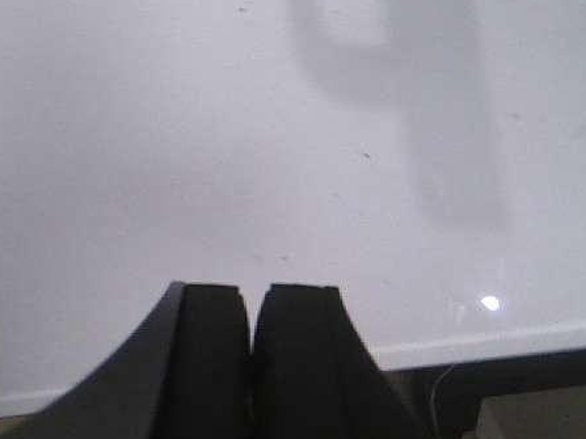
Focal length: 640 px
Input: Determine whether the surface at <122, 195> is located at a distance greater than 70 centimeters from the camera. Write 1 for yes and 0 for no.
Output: 0
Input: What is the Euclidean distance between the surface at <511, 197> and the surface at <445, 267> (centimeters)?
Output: The distance is about 4.0 centimeters.
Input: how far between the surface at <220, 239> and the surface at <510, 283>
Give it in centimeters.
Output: approx 12.7 centimeters
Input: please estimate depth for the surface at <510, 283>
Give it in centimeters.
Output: Around 27.7 centimeters.
